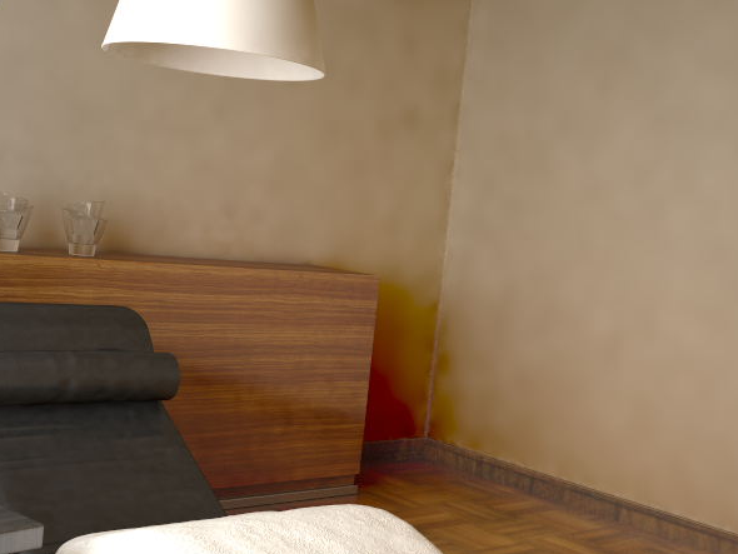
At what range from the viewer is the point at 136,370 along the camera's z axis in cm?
295

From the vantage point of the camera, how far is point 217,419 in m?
4.04

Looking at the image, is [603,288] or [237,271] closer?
[237,271]

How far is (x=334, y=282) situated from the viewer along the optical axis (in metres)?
4.33

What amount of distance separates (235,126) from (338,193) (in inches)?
23.7

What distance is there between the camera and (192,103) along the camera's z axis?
14.2ft

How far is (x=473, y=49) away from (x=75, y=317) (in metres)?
2.80

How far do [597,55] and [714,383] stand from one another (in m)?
1.48

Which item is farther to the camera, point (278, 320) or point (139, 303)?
point (278, 320)

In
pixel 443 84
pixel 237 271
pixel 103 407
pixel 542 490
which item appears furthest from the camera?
pixel 443 84

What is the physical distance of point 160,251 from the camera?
4.32 metres

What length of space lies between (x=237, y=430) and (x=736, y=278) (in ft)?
6.42

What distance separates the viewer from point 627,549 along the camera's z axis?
13.5 feet

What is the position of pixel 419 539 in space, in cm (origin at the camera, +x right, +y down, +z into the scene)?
(10, 54, 227)

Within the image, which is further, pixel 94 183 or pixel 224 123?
pixel 224 123

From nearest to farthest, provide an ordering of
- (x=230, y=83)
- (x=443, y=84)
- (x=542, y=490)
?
1. (x=230, y=83)
2. (x=542, y=490)
3. (x=443, y=84)

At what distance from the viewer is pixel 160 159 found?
4.27m

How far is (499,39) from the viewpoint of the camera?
5108 mm

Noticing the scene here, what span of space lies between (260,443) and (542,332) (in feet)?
4.58

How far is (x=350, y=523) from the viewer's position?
2256 mm

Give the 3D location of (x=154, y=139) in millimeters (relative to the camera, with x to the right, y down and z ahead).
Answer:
(-819, -527, 4249)

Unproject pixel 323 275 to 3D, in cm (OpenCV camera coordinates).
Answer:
(-18, -1, 429)

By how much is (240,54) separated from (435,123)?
2.80 meters
